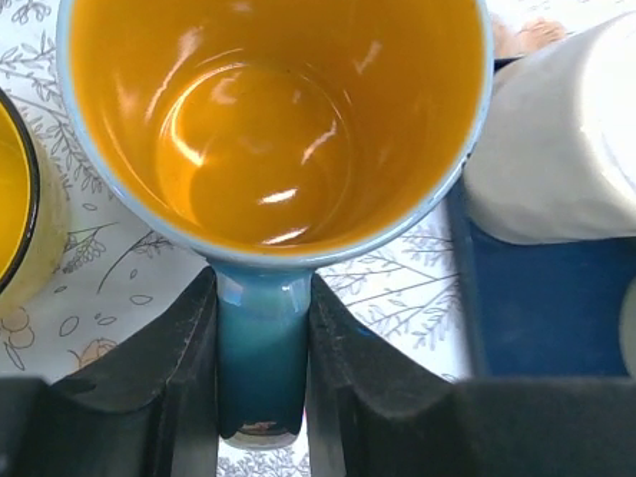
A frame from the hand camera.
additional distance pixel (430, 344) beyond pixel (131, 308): 3.9 centimeters
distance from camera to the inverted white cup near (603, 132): 20.0 centimeters
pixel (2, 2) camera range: 22.4 centimeters
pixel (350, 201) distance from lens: 14.9 centimeters
